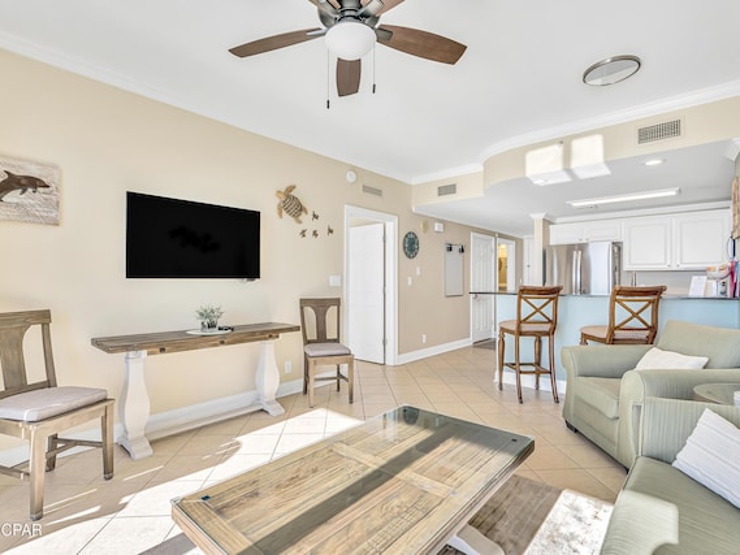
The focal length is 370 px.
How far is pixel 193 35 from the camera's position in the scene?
2.25 metres

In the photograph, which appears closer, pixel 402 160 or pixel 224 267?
pixel 224 267

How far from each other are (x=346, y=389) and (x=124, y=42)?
3.43 meters

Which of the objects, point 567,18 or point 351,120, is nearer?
point 567,18

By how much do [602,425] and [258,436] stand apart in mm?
2375

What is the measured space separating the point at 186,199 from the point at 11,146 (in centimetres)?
106

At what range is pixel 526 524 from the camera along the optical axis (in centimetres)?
178

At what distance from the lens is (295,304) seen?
3859 mm

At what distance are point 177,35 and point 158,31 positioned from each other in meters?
0.11

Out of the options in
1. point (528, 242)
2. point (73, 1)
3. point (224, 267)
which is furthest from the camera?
point (528, 242)

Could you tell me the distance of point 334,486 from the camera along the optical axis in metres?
1.36

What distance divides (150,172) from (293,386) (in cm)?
235

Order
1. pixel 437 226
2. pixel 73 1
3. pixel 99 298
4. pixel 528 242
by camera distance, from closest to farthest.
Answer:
pixel 73 1
pixel 99 298
pixel 437 226
pixel 528 242

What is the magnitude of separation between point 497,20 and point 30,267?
3.18 m

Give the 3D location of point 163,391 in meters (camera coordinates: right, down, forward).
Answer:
(-1.63, 0.90, 2.93)

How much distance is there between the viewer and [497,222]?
6.57 meters

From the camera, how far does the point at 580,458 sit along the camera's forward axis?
246 cm

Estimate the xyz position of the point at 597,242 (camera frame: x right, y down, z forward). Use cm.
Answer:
(348, -53, 578)

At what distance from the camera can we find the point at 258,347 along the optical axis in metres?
3.54

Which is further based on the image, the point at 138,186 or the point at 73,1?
the point at 138,186

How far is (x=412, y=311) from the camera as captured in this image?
537cm

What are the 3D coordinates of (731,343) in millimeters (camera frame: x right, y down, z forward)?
(2051, 378, 2151)

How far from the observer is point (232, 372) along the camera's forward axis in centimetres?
335
